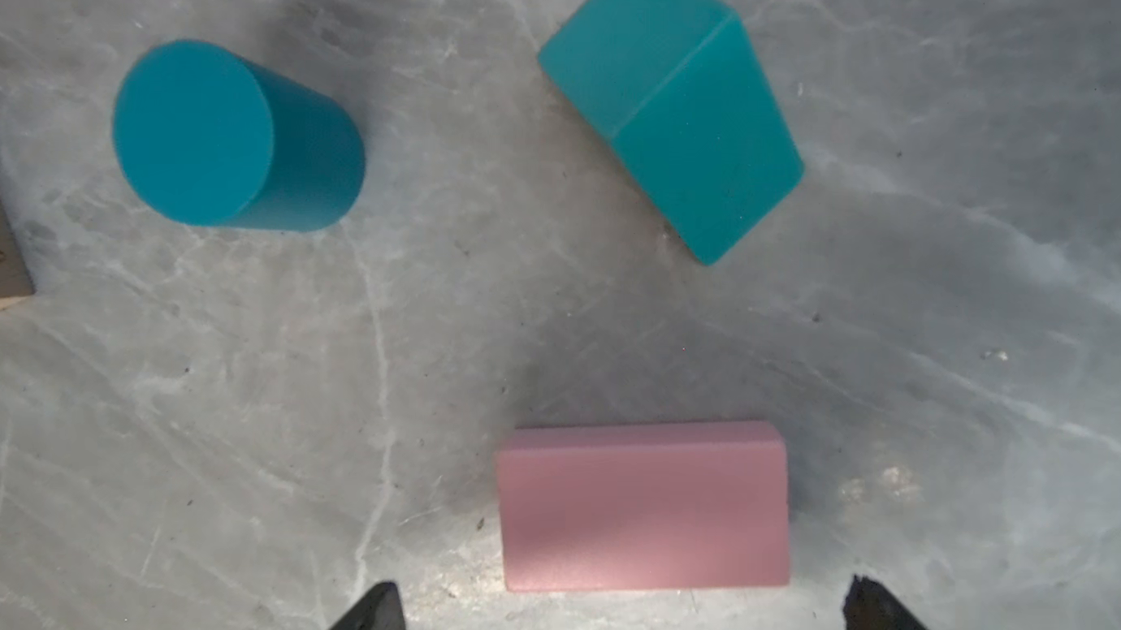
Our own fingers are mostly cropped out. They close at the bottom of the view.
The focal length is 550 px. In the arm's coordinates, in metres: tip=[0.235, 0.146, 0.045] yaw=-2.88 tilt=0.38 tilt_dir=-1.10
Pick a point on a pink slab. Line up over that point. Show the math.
Pink slab: pixel (635, 507)
Where the gripper would land: (627, 549)
Offset right in the image ≈ 0.001 m
Offset up in the image ≈ 0.009 m
Image right, in the arm's axes = (cos(yaw), sin(yaw)) = (cos(-2.88), sin(-2.88)) = (-0.966, -0.259)
Image up, in the arm's axes = (-sin(yaw), cos(yaw)) = (0.259, -0.966)
Move = offset right × image right + offset up × image up = 0.001 × (-0.966, -0.259) + 0.009 × (0.259, -0.966) = (0.001, -0.009) m
Goal = tip + move = (0.235, 0.146) + (0.001, -0.009) = (0.236, 0.137) m
Distance to move = √(0.001² + (-0.009)²) = 0.009 m
Lined up to begin with (within 0.02 m)? 0.009 < 0.02, so yes
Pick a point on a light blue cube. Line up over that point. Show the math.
Light blue cube: pixel (651, 61)
Where the gripper would land: (627, 549)
Offset right in the image ≈ 0.005 m
Offset up in the image ≈ 0.090 m
Image right, in the arm's axes = (cos(yaw), sin(yaw)) = (cos(-2.88), sin(-2.88)) = (-0.966, -0.259)
Image up, in the arm's axes = (-sin(yaw), cos(yaw)) = (0.259, -0.966)
Move = offset right × image right + offset up × image up = 0.005 × (-0.966, -0.259) + 0.090 × (0.259, -0.966) = (0.018, -0.088) m
Goal = tip + move = (0.235, 0.146) + (0.018, -0.088) = (0.253, 0.058) m
Distance to move = √(0.018² + (-0.088)²) = 0.090 m
Lined up to begin with (within 0.02 m)? 0.090 ≥ 0.02, so no
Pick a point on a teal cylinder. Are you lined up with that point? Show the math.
Teal cylinder: pixel (240, 148)
Where the gripper would land: (627, 549)
Offset right in the image ≈ -0.066 m
Offset up in the image ≈ 0.076 m
Image right, in the arm's axes = (cos(yaw), sin(yaw)) = (cos(-2.88), sin(-2.88)) = (-0.966, -0.259)
Image up, in the arm's axes = (-sin(yaw), cos(yaw)) = (0.259, -0.966)
Move = offset right × image right + offset up × image up = -0.066 × (-0.966, -0.259) + 0.076 × (0.259, -0.966) = (0.083, -0.056) m
Goal = tip + move = (0.235, 0.146) + (0.083, -0.056) = (0.318, 0.090) m
Distance to move = √(0.083² + (-0.056)²) = 0.100 m
Lined up (within 0.02 m)? 0.100 ≥ 0.02, so no
